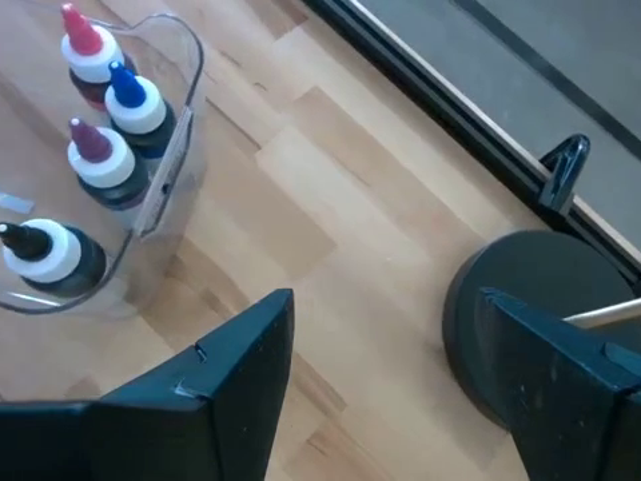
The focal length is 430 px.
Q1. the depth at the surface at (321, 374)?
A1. 29.6 cm.

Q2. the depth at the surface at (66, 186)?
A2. 31.7 cm.

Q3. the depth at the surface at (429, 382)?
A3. 30.2 cm.

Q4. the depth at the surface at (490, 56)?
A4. 153.7 cm.

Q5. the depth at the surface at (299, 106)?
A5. 35.8 cm.

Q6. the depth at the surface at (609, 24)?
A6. 165.6 cm.

